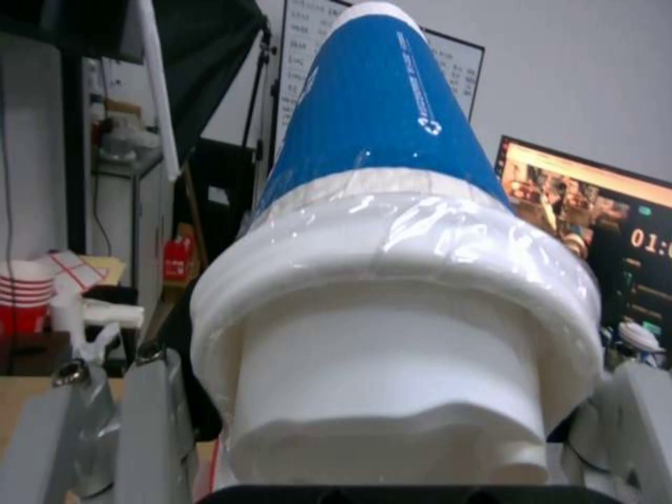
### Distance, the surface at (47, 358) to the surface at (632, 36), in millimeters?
approx 4138 mm

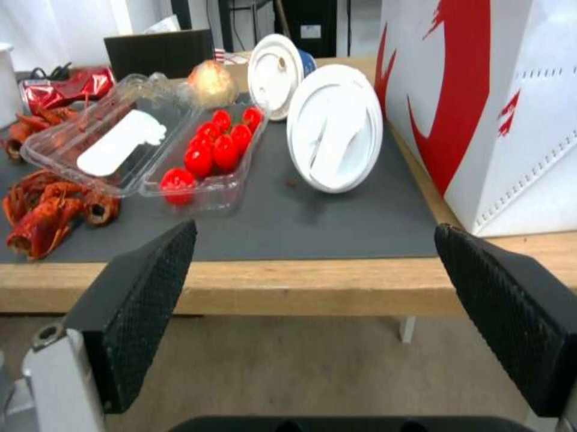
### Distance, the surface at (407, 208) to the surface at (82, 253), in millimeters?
approx 299 mm

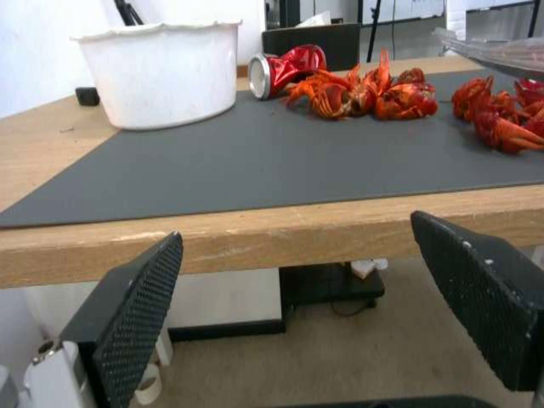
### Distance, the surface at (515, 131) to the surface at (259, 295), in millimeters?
approx 949 mm

